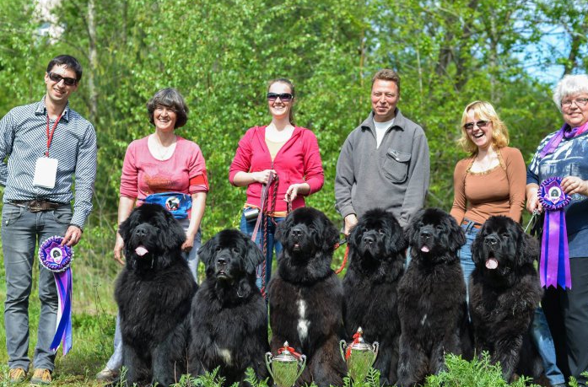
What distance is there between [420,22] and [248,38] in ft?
11.9

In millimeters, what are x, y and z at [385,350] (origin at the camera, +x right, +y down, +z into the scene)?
(694, 1195, 4915)

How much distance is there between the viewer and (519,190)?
506 cm

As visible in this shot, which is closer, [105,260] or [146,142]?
[146,142]

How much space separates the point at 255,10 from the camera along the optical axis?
1190 centimetres

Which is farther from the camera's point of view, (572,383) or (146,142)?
(146,142)

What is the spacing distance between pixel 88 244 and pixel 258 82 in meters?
4.15

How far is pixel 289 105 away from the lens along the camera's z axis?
17.9 ft

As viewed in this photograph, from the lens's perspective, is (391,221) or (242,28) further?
(242,28)

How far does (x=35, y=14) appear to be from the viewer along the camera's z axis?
18.2m

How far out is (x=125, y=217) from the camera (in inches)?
212

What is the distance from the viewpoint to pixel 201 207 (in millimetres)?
5317

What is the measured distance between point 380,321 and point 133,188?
230cm

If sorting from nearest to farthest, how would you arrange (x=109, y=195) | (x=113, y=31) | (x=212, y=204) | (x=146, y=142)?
(x=146, y=142) < (x=212, y=204) < (x=109, y=195) < (x=113, y=31)

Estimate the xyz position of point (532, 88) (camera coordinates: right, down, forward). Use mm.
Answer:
(5539, -2427, 14941)

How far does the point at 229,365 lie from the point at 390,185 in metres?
1.90

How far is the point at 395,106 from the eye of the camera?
5421 millimetres

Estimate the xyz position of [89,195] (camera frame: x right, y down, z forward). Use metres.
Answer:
(-1.66, 0.01, 5.31)

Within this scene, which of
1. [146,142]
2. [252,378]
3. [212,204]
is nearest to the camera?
[252,378]

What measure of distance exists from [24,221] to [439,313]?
10.6 ft

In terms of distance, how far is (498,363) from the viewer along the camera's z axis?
439cm

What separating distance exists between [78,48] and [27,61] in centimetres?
380

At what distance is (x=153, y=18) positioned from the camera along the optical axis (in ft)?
46.1
